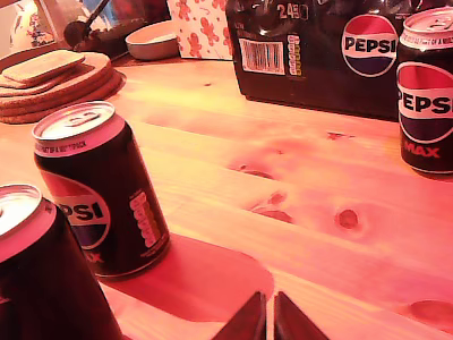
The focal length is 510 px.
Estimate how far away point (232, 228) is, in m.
0.40
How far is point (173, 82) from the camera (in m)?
0.72
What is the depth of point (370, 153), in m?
0.46
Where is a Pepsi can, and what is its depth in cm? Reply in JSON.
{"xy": [88, 160], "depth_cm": 31.7}
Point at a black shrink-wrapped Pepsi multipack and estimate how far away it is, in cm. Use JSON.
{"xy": [315, 30], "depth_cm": 50.6}
